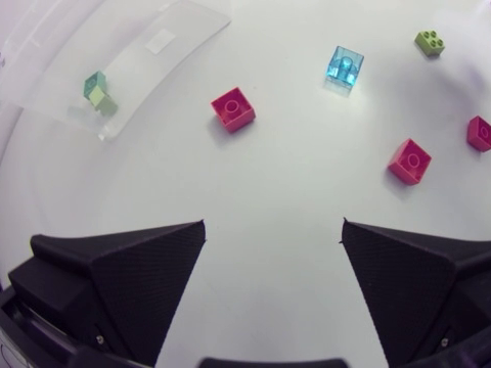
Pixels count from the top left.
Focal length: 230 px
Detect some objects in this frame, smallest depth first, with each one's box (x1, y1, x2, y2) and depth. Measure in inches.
1. red toy block: [388, 139, 432, 185]; 7.8 in
2. translucent blue toy block: [326, 46, 364, 88]; 8.5 in
3. light green toy block: [89, 86, 118, 116]; 8.6 in
4. red toy block: [211, 88, 256, 133]; 8.7 in
5. teal toy block: [415, 31, 445, 57]; 8.8 in
6. teal toy block: [84, 72, 107, 99]; 9.3 in

